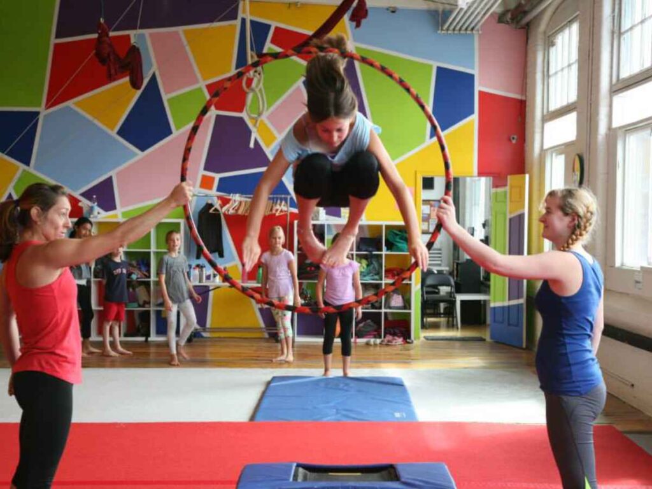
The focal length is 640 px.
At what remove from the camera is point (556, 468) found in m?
3.50

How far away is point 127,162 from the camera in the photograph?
802cm

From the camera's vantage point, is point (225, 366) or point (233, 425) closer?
point (233, 425)

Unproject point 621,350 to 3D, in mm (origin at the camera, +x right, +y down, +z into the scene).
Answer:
(2480, 891, 5379)

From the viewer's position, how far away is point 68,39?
7.94m

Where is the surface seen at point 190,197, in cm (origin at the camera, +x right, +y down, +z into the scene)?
(-49, -17, 232)

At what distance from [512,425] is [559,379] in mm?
2054

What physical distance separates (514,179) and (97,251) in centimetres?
641

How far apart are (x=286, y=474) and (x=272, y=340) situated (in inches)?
197

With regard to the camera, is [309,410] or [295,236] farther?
[295,236]

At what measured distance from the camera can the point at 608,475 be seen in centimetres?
341

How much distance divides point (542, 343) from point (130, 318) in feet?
21.6

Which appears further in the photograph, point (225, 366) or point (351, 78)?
point (351, 78)

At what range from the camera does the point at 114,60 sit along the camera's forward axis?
22.3 feet

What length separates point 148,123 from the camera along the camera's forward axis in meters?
8.01

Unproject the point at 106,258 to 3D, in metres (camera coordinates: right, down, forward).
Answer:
(-2.41, 0.16, 7.03)

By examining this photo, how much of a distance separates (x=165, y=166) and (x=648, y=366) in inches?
227

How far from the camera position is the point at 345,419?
4477 mm

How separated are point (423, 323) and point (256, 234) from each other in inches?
272

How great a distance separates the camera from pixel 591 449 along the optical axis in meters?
2.40

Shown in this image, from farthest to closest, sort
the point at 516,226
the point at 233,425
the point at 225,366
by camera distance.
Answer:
the point at 516,226, the point at 225,366, the point at 233,425

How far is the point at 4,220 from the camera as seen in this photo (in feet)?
8.09

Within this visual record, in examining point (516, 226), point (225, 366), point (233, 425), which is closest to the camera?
point (233, 425)
